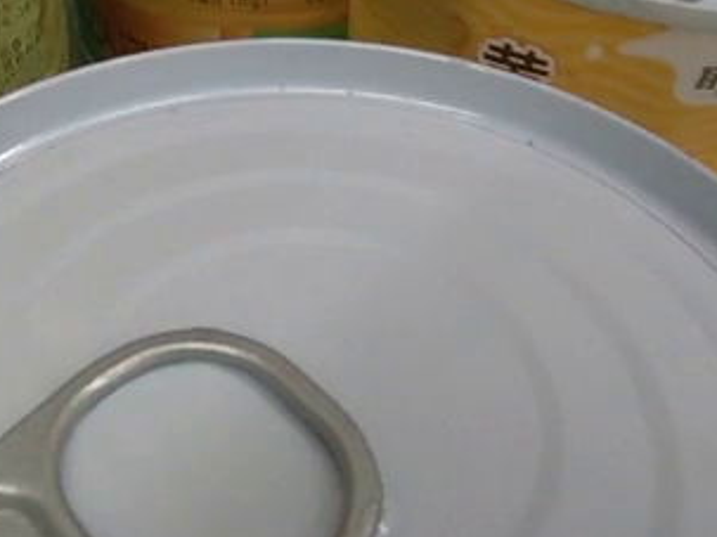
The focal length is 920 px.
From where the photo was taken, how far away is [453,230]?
69 millimetres

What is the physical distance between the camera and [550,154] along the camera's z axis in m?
0.075

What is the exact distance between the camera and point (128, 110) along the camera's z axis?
0.076 metres

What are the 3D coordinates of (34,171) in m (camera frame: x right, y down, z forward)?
(-0.025, -0.008, 0.070)

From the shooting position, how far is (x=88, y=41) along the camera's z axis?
17.4cm

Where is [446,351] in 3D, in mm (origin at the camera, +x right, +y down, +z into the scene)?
(6, 5, 62)

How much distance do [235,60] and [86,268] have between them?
0.024 metres

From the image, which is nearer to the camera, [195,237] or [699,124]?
[195,237]

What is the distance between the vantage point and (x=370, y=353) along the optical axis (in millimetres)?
61

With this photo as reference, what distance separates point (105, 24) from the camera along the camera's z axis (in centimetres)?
16.4

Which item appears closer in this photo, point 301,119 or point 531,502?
point 531,502

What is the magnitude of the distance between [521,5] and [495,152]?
0.108 ft

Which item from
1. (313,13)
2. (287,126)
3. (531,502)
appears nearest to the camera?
(531,502)

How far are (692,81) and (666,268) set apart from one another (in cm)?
4.3

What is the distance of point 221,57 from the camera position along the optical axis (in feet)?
0.254

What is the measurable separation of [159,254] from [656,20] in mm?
60

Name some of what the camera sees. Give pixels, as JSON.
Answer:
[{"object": "short orange-label tin", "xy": [315, 438]}]

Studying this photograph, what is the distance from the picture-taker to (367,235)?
68 mm
